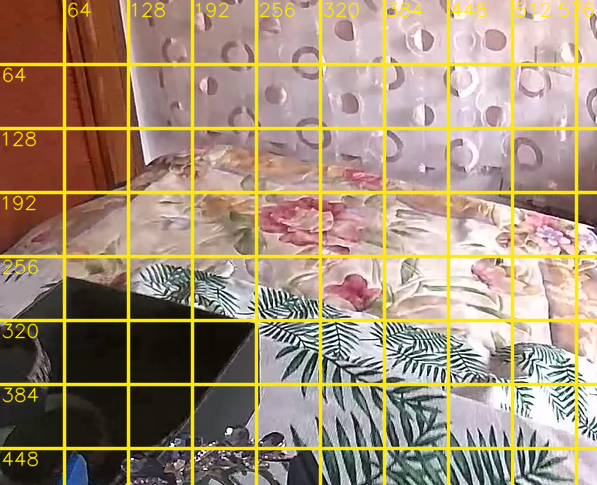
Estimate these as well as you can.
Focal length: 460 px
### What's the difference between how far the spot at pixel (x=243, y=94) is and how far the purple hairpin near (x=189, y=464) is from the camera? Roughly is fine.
78 inches

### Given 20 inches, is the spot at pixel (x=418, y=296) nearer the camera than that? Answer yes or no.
No

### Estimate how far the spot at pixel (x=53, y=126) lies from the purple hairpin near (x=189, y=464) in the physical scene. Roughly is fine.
49 inches

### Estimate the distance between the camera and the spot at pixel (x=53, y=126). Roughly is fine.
44 inches

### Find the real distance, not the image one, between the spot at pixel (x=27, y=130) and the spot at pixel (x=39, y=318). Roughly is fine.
40 inches

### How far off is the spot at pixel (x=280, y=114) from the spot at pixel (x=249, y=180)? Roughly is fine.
35 inches

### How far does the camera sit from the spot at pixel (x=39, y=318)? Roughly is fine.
9 inches

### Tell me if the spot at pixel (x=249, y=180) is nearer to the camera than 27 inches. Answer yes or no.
No

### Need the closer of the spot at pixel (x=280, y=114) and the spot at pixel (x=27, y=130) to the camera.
The spot at pixel (x=27, y=130)

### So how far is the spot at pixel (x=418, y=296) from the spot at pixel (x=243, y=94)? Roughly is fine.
60 inches

